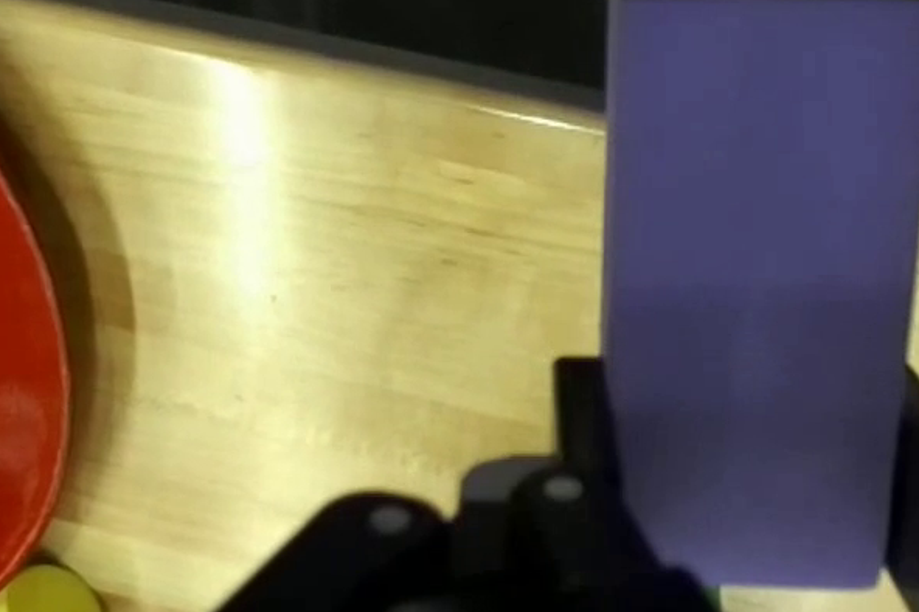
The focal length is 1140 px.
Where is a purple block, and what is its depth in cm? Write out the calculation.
Location: (773, 84)
Opposite edges: (604, 284), (911, 294)
Span in pixels = sqrt((911 - 604)^2 + (294 - 284)^2) = 307 px
Actual span ≈ 3.7 cm
Depth = focal length * actual span / span in pixels = 1140 * 3.7 / 307 = 13.7 cm
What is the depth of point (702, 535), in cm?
14.7
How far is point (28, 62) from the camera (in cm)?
34.5
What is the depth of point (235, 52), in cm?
33.6
